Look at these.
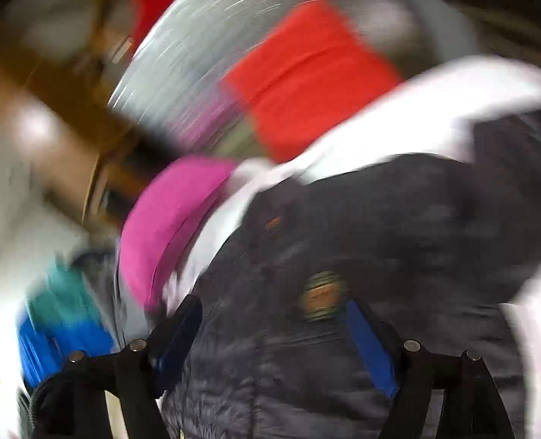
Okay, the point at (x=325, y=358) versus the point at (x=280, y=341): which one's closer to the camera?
point at (x=325, y=358)
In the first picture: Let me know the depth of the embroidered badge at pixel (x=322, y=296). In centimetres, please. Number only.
21.9
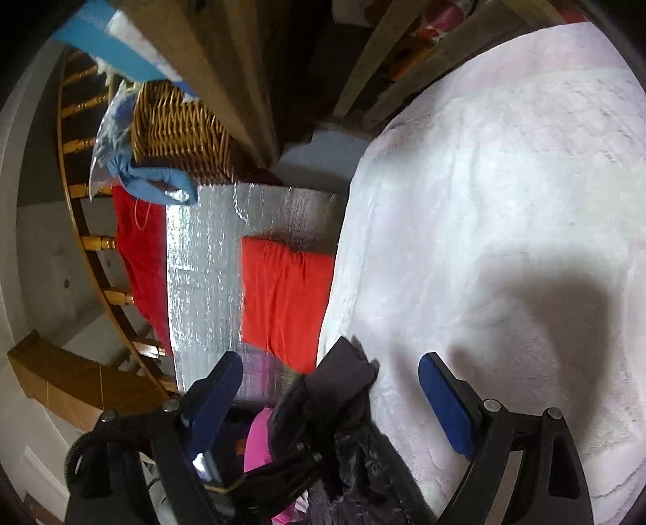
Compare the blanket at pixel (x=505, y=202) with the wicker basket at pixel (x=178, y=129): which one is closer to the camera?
blanket
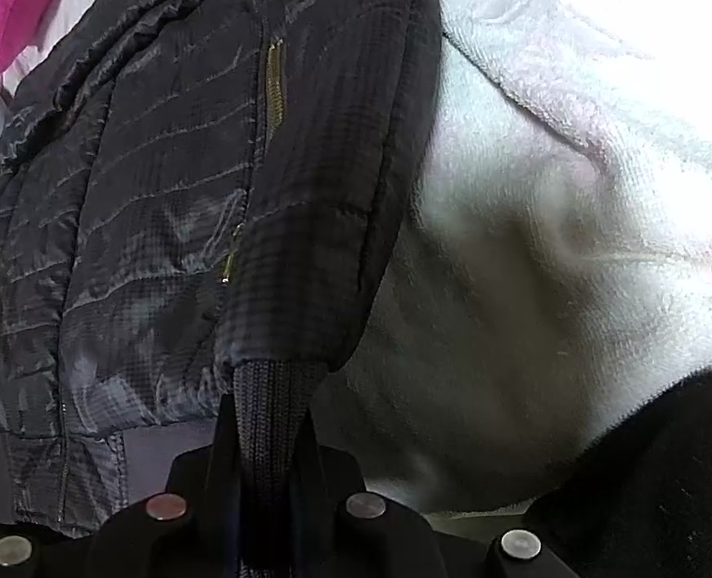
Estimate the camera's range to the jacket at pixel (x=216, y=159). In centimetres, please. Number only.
21.5
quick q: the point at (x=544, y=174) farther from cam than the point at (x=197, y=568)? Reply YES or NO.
YES.
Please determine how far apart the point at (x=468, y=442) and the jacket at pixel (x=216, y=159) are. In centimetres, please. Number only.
15.9
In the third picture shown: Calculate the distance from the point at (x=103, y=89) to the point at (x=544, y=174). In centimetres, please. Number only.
33.6
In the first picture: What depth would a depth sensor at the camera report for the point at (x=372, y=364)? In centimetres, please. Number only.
7.2
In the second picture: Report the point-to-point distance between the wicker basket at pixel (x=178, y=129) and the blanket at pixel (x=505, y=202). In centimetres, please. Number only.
49.4
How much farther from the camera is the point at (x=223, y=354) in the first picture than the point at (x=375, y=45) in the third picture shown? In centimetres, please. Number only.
12.2
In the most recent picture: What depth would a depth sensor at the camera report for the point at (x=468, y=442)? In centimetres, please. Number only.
14.1
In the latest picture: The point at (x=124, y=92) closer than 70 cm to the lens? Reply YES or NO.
YES.
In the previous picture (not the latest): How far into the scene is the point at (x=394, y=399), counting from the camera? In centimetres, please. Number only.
23.0
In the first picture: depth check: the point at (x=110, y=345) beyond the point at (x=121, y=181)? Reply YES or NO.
NO.
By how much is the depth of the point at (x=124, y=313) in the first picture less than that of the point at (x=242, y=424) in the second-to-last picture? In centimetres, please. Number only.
39.3
